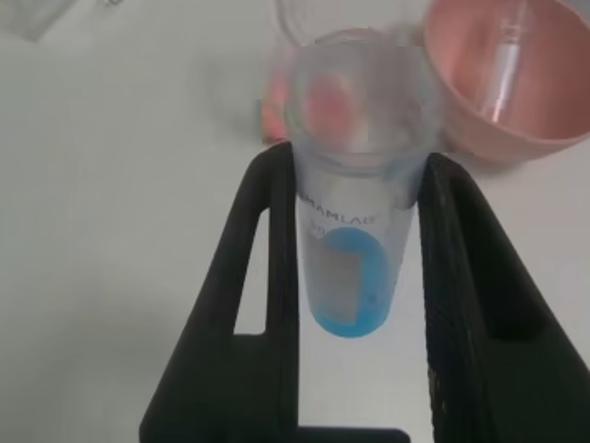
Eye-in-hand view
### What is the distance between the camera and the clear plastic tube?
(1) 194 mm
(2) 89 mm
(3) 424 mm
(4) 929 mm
(3) 424 mm

